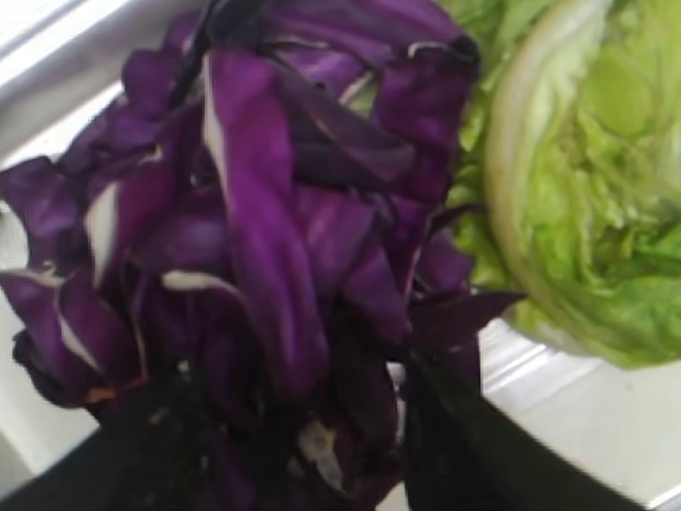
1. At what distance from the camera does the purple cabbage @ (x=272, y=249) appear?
I'd estimate 5.0 in.
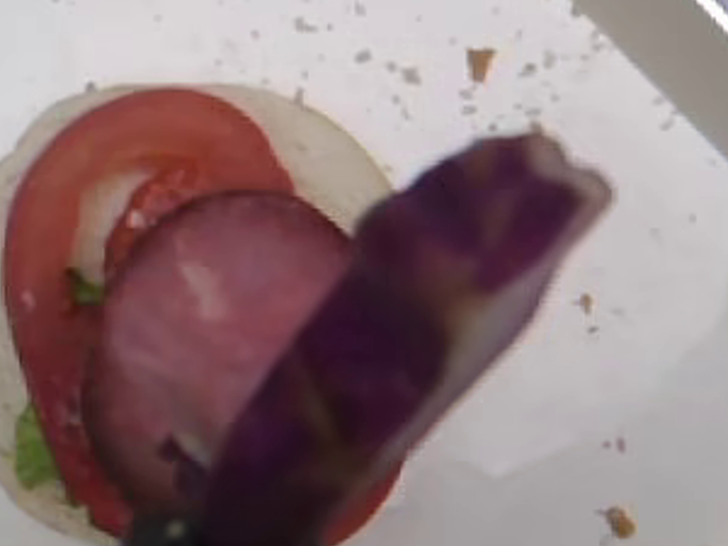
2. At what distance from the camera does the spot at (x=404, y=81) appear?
I'd estimate 9.6 in.
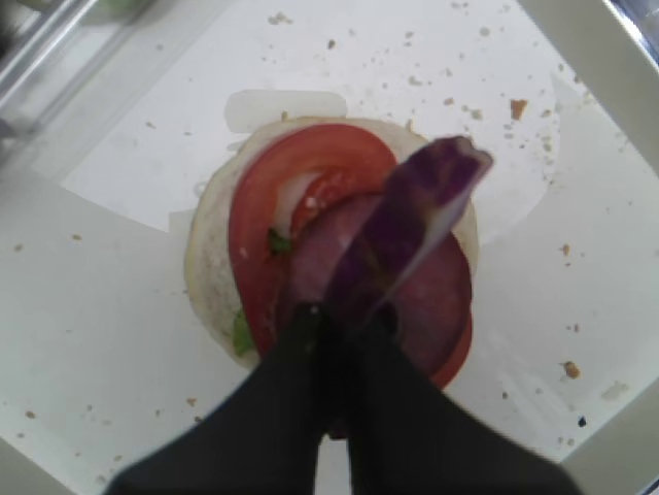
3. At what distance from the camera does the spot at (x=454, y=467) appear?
I'd estimate 2.2 in.
